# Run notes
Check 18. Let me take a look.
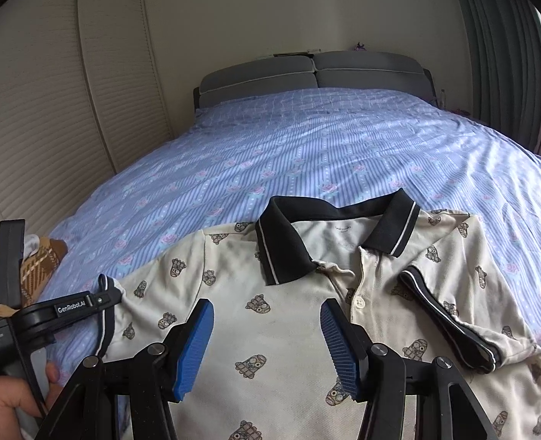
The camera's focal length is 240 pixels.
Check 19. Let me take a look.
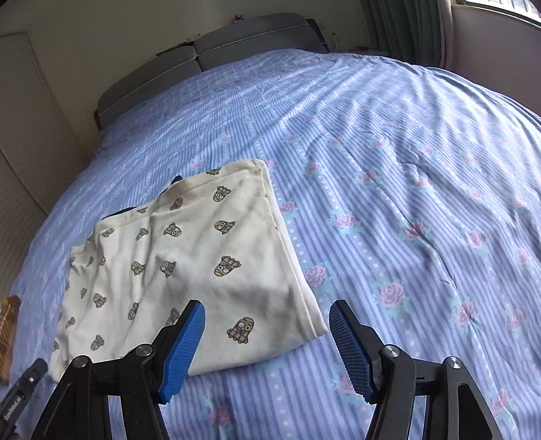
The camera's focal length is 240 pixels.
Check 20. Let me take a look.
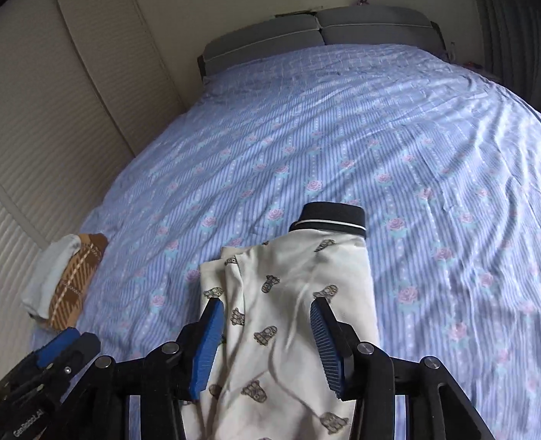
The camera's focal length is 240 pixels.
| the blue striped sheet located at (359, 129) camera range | 422 millimeters |
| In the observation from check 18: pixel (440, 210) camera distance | 225 millimeters |
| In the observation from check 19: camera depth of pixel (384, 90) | 422 millimeters |
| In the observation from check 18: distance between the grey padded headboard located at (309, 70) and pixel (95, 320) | 1826 millimeters |
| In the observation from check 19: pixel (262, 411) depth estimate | 124 millimeters |
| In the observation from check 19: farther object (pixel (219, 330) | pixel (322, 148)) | Pixel (322, 148) |
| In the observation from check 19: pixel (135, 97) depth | 1388 millimeters |
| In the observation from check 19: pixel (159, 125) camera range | 793 millimeters |
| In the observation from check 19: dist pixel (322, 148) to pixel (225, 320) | 246 millimeters |
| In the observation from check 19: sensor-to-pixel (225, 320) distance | 170 millimeters |
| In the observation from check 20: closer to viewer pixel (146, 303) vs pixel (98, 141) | Pixel (146, 303) |
